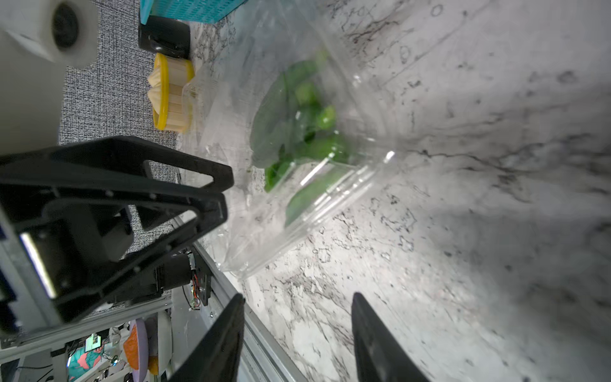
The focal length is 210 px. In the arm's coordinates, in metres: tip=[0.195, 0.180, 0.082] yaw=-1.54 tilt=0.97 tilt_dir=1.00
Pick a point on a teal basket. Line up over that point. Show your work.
Teal basket: at (194, 13)
Where the gripper would land: (384, 269)
Error right in the picture ~ -0.276 m
Error up in the picture ~ 0.299 m
Picture right, in the arm's axes = (cos(yaw), sin(yaw)) = (cos(-1.54), sin(-1.54)) = (0.031, -1.000)
Picture up, in the arm's axes = (-sin(yaw), cos(yaw)) = (1.000, 0.031)
Move = error right * picture right + error up * picture up = -0.276 * (0.031, -1.000) + 0.299 * (1.000, 0.031) = (0.290, 0.285) m
Goal = tip + move = (0.195, 0.180) + (0.290, 0.285) = (0.485, 0.465) m
Length of the move = sqrt(0.290**2 + 0.285**2) = 0.407 m
Already lined up (within 0.02 m)? 0.407 >= 0.02, so no
